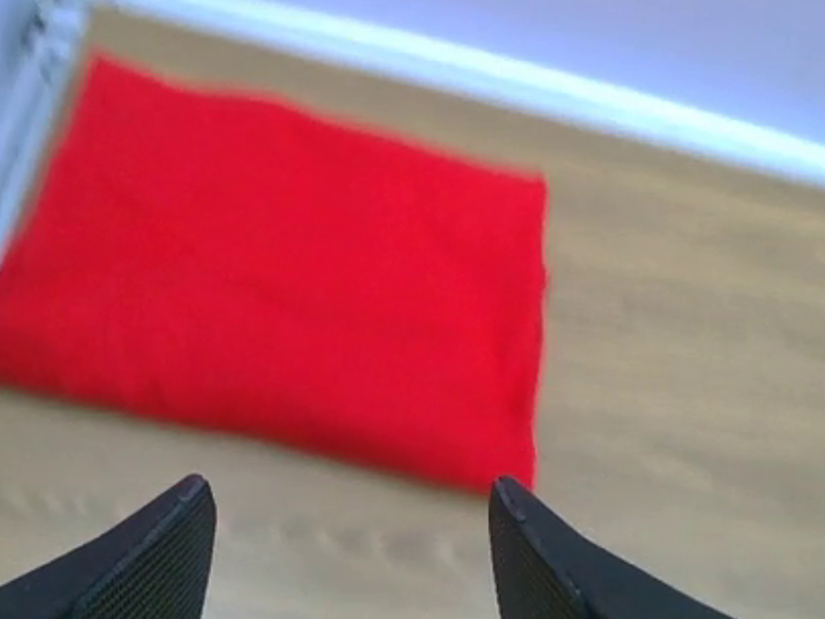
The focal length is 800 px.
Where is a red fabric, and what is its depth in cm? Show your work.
Pixel: (234, 262)
Edge pixels: (31, 216), (541, 330)
Span in pixels = sqrt((541 - 31)^2 + (330 - 216)^2) = 523 px
True span: about 27.4 cm
Depth = focal length * true span / span in pixels = 800 * 27.4 / 523 = 41.9 cm
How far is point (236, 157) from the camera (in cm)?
44.2
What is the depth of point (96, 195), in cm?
40.6
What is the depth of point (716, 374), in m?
0.485
